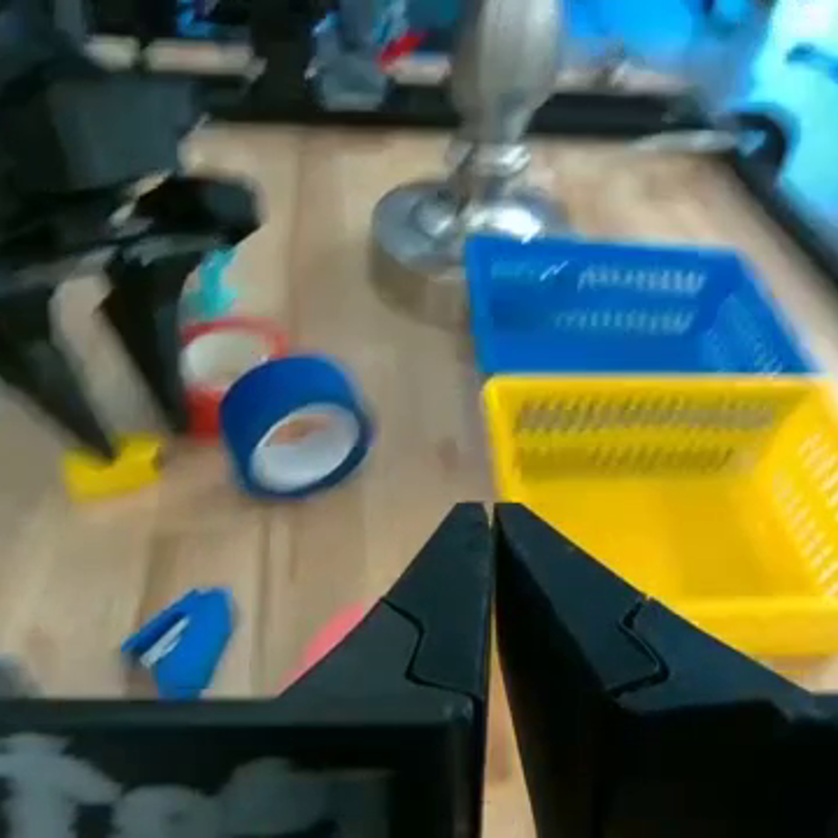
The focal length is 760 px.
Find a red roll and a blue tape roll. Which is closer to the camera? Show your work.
Red roll: at (229, 345), depth ≈ 37.1 cm
Blue tape roll: at (294, 422), depth ≈ 31.1 cm
Compare the depths: 31.1 < 37.1
Closer to the camera: blue tape roll
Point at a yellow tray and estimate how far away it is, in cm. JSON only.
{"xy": [704, 476], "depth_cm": 35.4}
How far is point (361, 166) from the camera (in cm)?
57.7
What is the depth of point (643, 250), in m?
0.407
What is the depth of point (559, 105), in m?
0.659
